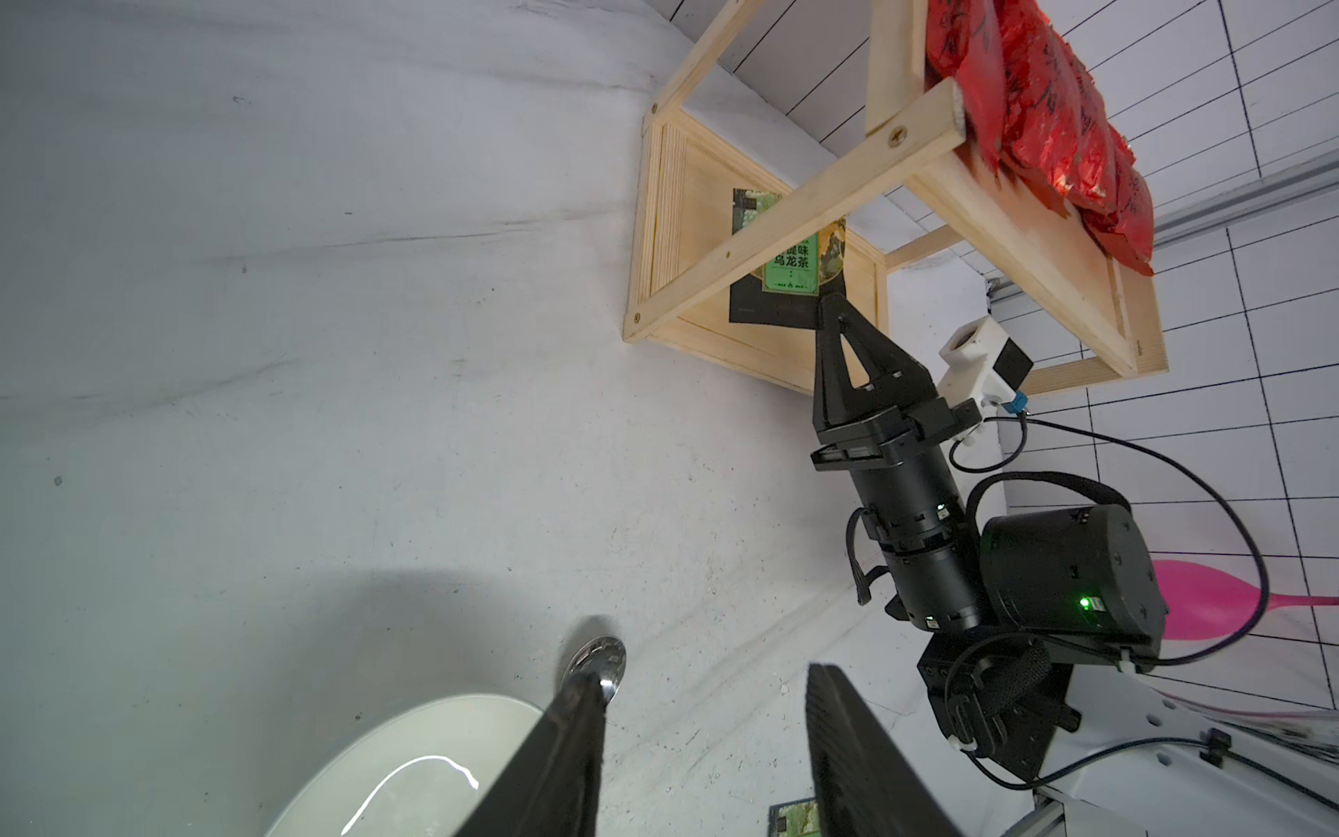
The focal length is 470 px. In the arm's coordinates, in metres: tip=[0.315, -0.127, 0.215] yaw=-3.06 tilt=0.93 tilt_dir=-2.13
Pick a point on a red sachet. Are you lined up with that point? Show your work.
Red sachet: at (964, 54)
Where the gripper would land if lowered straight down: (457, 595)
Error right in the picture: about 0.096 m
Error up in the picture: about 0.185 m
Picture right, in the arm's axes = (cos(yaw), sin(yaw)) = (cos(-3.06), sin(-3.06)) = (-0.997, -0.082)
Picture up, in the arm's axes = (-sin(yaw), cos(yaw)) = (0.082, -0.997)
Move = error right * picture right + error up * picture up = 0.096 * (-0.997, -0.082) + 0.185 * (0.082, -0.997) = (-0.081, -0.192) m
Target = tip + move = (0.315, -0.127) + (-0.081, -0.192) = (0.234, -0.319) m
Distance to move = sqrt((-0.081)^2 + (-0.192)^2) = 0.208 m
Lined up (within 0.02 m)? 0.208 >= 0.02, so no
